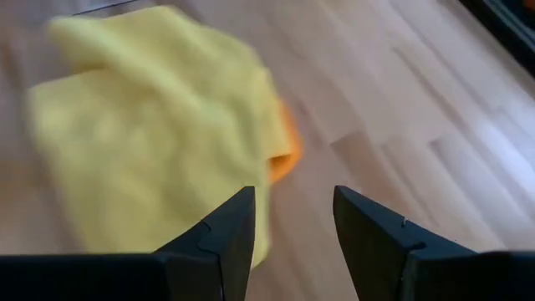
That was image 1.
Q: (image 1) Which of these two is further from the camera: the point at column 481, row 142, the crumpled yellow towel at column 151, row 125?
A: The point at column 481, row 142
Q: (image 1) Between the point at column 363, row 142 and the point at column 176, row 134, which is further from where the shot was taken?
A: The point at column 363, row 142
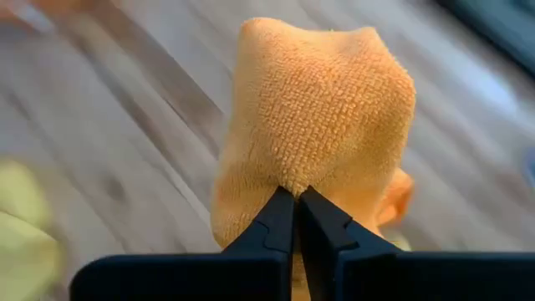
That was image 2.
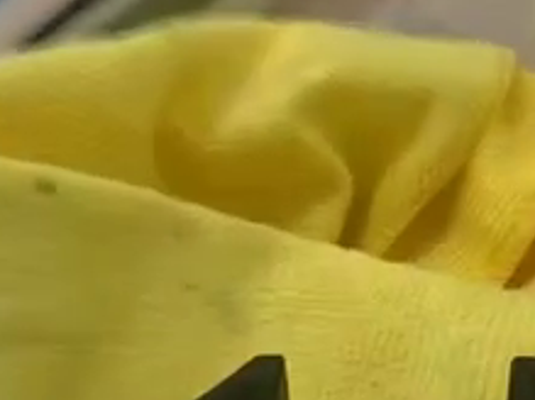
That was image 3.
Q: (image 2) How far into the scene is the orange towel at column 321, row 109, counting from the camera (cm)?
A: 10.4 centimetres
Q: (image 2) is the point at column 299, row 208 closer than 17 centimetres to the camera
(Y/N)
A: Y
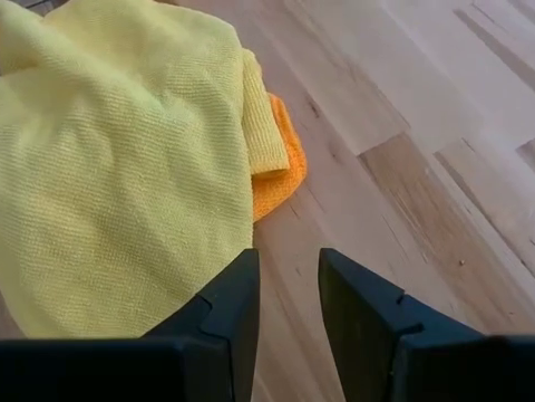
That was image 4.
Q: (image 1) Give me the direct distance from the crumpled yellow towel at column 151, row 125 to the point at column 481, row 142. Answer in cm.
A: 31.5 centimetres
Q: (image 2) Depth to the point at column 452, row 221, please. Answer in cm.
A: 30.4 centimetres
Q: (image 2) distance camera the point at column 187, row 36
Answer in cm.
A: 36.3 centimetres
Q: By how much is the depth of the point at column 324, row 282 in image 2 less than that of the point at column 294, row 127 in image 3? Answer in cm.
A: 11.8 centimetres
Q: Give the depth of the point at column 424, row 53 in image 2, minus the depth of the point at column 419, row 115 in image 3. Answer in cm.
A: 16.3 centimetres
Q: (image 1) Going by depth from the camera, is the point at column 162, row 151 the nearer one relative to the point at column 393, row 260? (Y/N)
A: N
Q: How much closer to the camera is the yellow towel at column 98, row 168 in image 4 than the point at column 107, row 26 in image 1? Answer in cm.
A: 6.5 centimetres
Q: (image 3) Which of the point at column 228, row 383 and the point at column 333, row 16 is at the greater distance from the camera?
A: The point at column 333, row 16
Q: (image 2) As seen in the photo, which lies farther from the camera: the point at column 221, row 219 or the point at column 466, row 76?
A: The point at column 466, row 76
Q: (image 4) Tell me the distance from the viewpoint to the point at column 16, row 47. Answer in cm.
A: 20.7 centimetres
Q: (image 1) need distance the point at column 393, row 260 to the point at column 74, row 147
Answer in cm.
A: 19.0 centimetres
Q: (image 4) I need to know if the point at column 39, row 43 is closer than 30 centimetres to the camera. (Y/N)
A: Y
